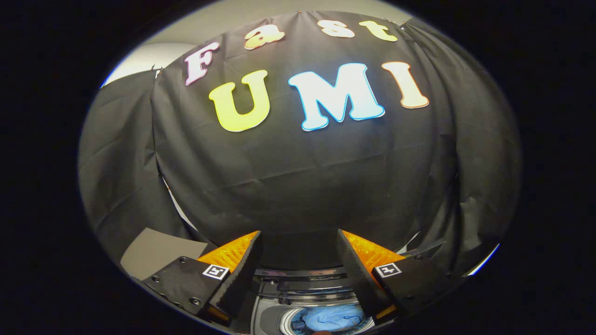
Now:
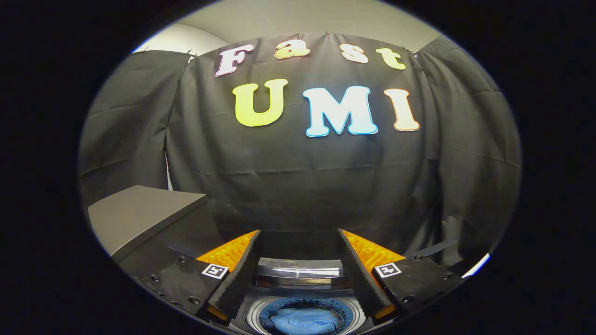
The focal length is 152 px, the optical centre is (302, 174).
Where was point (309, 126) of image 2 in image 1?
[304, 118]
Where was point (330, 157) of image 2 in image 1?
[335, 150]
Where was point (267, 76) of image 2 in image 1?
[243, 71]
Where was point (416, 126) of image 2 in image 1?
[425, 102]
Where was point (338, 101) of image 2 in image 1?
[331, 84]
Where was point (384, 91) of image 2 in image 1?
[382, 65]
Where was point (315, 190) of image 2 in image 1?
[326, 189]
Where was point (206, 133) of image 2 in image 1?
[195, 148]
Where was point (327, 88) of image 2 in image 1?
[315, 70]
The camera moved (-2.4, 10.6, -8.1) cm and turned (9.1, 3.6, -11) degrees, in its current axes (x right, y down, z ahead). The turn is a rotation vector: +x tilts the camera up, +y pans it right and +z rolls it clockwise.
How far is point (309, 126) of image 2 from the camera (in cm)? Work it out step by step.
In image 1: (304, 118)
Lens distortion: too large to triangulate
Depth by eye ≈ 72.5 cm
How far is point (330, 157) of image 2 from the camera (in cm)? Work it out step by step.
In image 1: (335, 150)
Lens distortion: small
Corrected for the turn = (335, 150) rotated by (-9.1, -3.6, 11) degrees = (326, 180)
Parallax in y = 180 - 157 = 23 px
Pixels from centre = 180 - 174 = 6 px
Depth = (focal length × move down - pixels from centre × move ahead) / parallax = (152 × 10.6 - 6 × (-8.1)) / 23 = (1611.2 - (-48.6)) / 23 = 1659.8 / 23 = 72.2 cm
